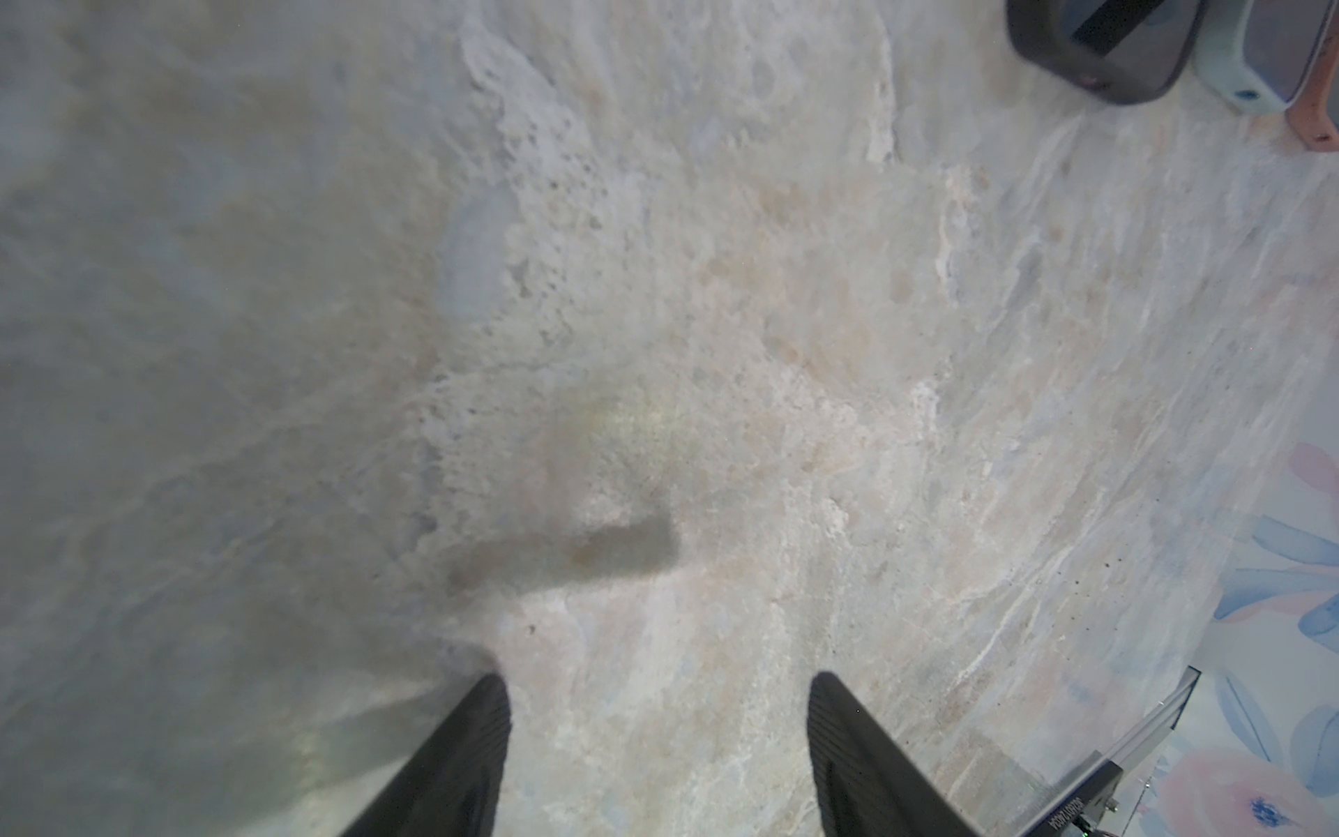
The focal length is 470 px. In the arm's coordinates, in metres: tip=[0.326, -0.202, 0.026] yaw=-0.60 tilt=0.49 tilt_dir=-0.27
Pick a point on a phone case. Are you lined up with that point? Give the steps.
Phone case: pixel (1043, 44)
Spot straight below the gripper: (621, 643)
Gap right in the image ≈ 0.108 m
Gap up in the image ≈ 0.125 m
Image right, in the arm's axes = (cos(yaw), sin(yaw)) = (cos(-0.60), sin(-0.60)) = (0.825, -0.565)
Image up, in the arm's axes = (-sin(yaw), cos(yaw)) = (0.565, 0.825)
Move = gap right × image right + gap up × image up = 0.108 × (0.825, -0.565) + 0.125 × (0.565, 0.825) = (0.160, 0.042) m
Goal = tip + move = (0.326, -0.202) + (0.160, 0.042) = (0.486, -0.160) m
Length of the move = √(0.160² + 0.042²) = 0.165 m
Lined up (within 0.02 m)? 0.165 ≥ 0.02, so no
